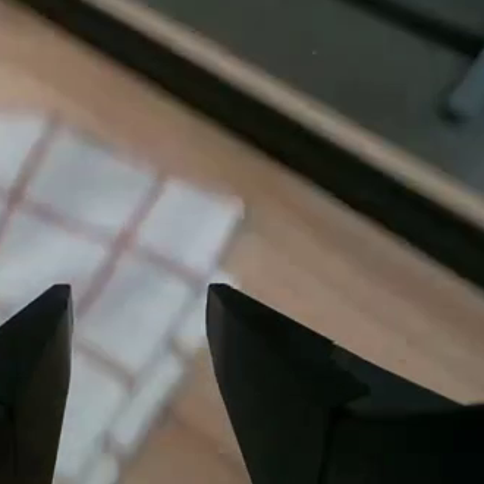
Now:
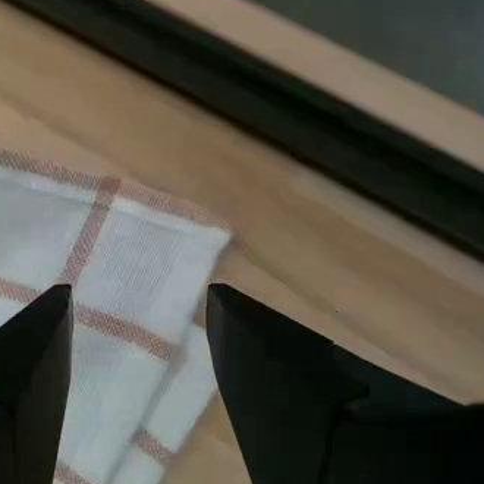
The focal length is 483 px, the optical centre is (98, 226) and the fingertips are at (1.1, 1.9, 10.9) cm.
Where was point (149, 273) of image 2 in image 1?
[188, 230]
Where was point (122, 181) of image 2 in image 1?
[175, 171]
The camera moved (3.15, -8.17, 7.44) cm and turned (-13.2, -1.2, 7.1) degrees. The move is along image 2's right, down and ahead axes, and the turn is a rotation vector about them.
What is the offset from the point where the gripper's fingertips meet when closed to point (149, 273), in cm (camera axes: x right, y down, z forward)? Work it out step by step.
Match in image 1: (188, 230)
Lens distortion: small
Corrected for the turn = (188, 230) rotated by (13.2, 1.2, -7.1) degrees = (194, 105)
Shift in y = 105 - 273 = -168 px
Pixels from centre = 105 - 226 = -121 px
Depth = (focal length * move down - pixels from centre * move ahead) / shift = (483 * (-8.17) - (-121) * 7.44) / (-168) = (-3946.11 - (-900.24)) / (-168) = -3045.87 / (-168) = 18.1 cm
Right of the camera = (x - centre x) * depth / focal length = (149 - 98) * 18.1 / 483 = 1.9 cm
Down from the camera = (y - centre y) * depth / focal length = (273 - 226) * 18.1 / 483 = 1.8 cm
From the fingertips = (right, down, depth) - fingertips = (1.9, 1.8, 18.1) - (1.1, 1.9, 10.9) = (0.8, -0.1, 7.2) cm
Between the fingers? no
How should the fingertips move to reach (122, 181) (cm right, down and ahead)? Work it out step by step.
Match in image 1: (175, 171)
Lens distortion: small
Corrected for the turn = (175, 171) rotated by (13.2, 1.2, -7.1) degrees = (175, 42)
Shift in y = 42 - 181 = -139 px
Pixels from centre = 42 - 226 = -184 px
Depth = (focal length * move down - pixels from centre * move ahead) / shift = (483 * (-8.17) - (-184) * 7.44) / (-139) = (-3946.11 - (-1368.96)) / (-139) = -2577.15 / (-139) = 18.5 cm
Right of the camera = (x - centre x) * depth / focal length = (122 - 98) * 18.5 / 483 = 0.9 cm
Down from the camera = (y - centre y) * depth / focal length = (181 - 226) * 18.5 / 483 = -1.7 cm
From the fingertips = (right, down, depth) - fingertips = (0.9, -1.7, 18.5) - (1.1, 1.9, 10.9) = (-0.2, -3.6, 7.6) cm
Between the fingers? no
